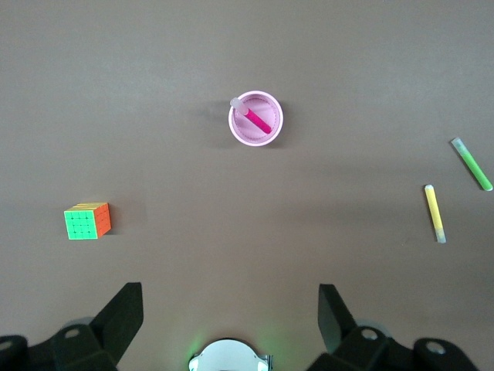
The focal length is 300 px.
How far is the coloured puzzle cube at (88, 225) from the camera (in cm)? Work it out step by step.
Real size ≈ 7.2 cm
Opposite edges: (85, 203), (90, 239)
Size in the image = √((90 - 85)² + (239 - 203)²) = 36 px
Distance = focal length × real size / size in the image = 300 × 7.2 / 36 = 60.0 cm
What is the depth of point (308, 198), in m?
0.620
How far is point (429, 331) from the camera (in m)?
0.685
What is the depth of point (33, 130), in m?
0.599
